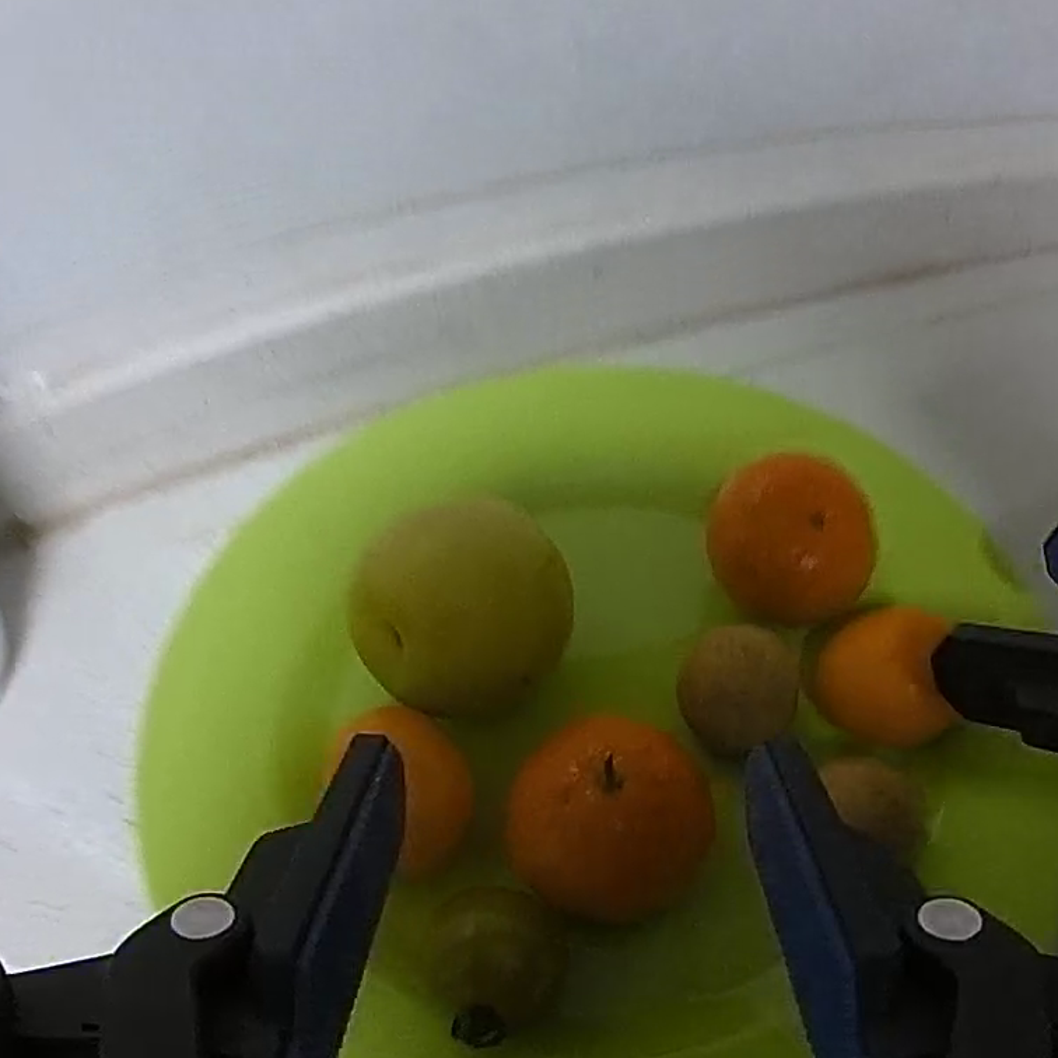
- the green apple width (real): 5cm
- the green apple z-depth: 17cm
